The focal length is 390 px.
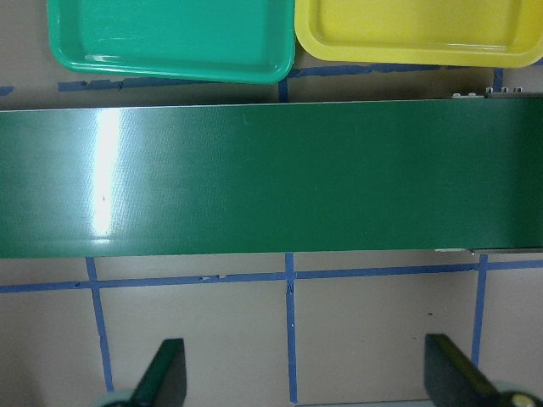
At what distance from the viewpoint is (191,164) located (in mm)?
390

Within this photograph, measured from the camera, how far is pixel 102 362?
52.5cm

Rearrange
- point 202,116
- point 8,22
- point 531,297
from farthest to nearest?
point 531,297, point 8,22, point 202,116

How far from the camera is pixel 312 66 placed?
0.434 meters

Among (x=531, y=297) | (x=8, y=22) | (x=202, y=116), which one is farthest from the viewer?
(x=531, y=297)

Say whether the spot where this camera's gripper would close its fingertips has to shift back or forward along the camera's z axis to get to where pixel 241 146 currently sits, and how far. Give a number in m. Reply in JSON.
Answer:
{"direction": "forward", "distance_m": 0.226}

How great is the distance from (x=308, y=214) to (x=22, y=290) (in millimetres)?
385

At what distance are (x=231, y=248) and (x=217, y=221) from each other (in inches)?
1.23

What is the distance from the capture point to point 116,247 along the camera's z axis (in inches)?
16.11

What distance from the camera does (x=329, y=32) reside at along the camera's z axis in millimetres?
422

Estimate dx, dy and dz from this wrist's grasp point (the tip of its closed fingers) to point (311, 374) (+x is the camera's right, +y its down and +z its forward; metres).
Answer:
(0.037, 0.174, 0.368)

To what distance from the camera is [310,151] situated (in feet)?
1.267

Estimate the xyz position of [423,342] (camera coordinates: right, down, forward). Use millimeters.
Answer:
(194, 187, 515)

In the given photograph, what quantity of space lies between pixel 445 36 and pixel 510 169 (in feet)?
0.519

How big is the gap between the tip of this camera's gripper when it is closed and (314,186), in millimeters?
247

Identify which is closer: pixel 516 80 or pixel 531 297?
pixel 516 80

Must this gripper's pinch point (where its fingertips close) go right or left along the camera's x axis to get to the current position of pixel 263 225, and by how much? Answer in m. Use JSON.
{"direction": "left", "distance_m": 0.024}

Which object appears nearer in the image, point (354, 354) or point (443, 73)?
point (443, 73)

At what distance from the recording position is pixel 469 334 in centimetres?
51.2

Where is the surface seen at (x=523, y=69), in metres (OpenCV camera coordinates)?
(0.275, -0.147, 0.435)

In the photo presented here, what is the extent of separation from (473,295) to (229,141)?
365 millimetres

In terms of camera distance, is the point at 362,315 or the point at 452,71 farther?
the point at 362,315

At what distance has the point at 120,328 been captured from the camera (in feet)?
1.680

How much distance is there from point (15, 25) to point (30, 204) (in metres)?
0.199

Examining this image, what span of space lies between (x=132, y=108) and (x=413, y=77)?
0.301 m

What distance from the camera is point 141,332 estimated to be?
20.23 inches

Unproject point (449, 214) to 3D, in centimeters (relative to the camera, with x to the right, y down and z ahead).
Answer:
(17.5, 1.3, 39.8)
